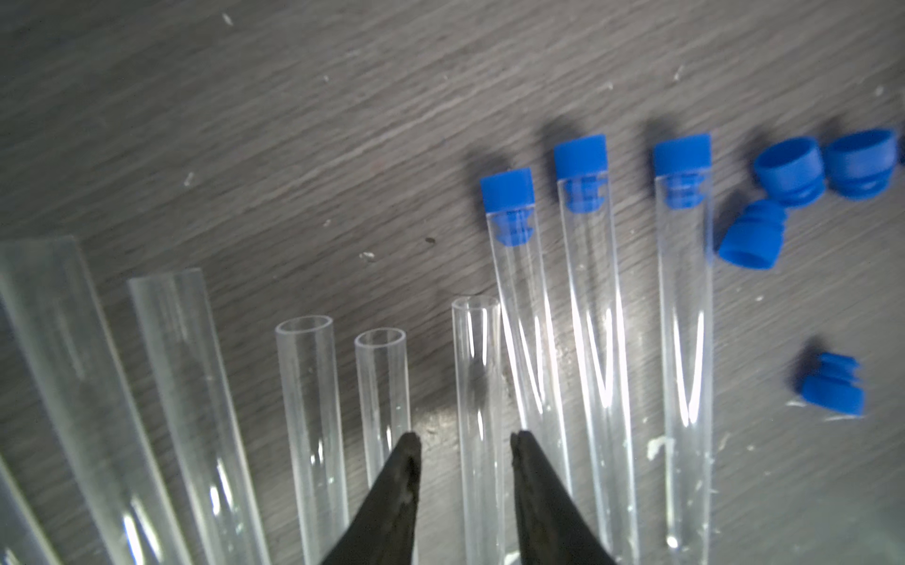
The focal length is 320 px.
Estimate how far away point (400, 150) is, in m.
0.10
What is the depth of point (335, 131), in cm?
9.3
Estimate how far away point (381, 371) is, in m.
0.11
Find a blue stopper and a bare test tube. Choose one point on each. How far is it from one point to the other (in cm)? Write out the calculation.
Blue stopper: at (790, 163), depth ~ 10.1 cm
Bare test tube: at (171, 304), depth ~ 9.3 cm
Offset in the image plane ~ 19.6 cm
Depth offset = 10.1 - 9.3 = 0.8 cm
Total distance = sqrt(offset in the image plane**2 + depth offset**2) = sqrt(19.6**2 + 0.8**2) = 19.6 cm
